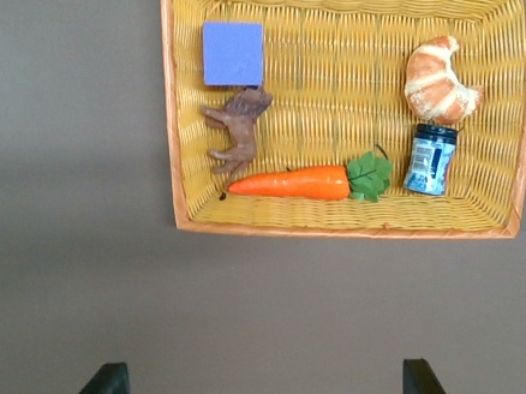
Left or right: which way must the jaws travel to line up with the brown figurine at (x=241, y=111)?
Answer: left
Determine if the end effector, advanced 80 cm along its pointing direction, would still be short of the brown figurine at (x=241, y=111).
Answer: no
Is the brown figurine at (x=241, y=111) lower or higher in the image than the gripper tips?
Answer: higher
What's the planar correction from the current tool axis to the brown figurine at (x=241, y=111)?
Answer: 5.0 cm left and 11.4 cm up
